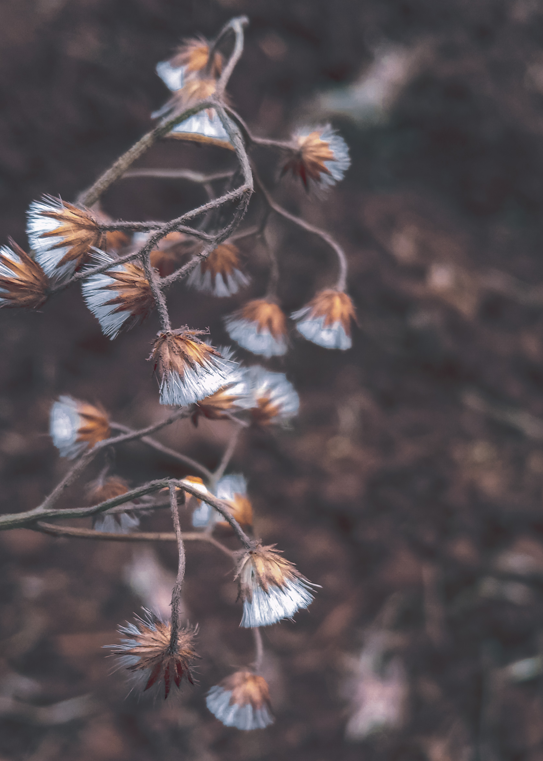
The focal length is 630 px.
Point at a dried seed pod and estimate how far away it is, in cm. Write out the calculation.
Pixel: (155, 653)
Opposite edges: (119, 627), (193, 683)
Span in the image = √((193 − 119)² + (683 − 627)²) = 93 px
True span ≈ 1.2 cm
Depth = focal length × true span / span in the image = 630 × 1.2 / 93 = 8.1 cm
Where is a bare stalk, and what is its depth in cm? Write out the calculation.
Pixel: (127, 536)
Opposite edges: (28, 527), (232, 552)
Span in the image = √((232 − 28)² + (552 − 527)²) = 206 px
True span ≈ 2.9 cm
Depth = focal length × true span / span in the image = 630 × 2.9 / 206 = 8.9 cm
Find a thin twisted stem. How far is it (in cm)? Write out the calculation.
Pixel: (180, 571)
Opposite edges: (174, 486), (174, 652)
Span in the image = 652 − 486 = 166 px
True span ≈ 1.9 cm
Depth = focal length × true span / span in the image = 630 × 1.9 / 166 = 7.2 cm
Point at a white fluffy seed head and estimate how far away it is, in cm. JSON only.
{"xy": [275, 602], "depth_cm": 8.0}
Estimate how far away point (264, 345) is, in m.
0.10
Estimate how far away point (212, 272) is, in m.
0.10
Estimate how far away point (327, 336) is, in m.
0.10
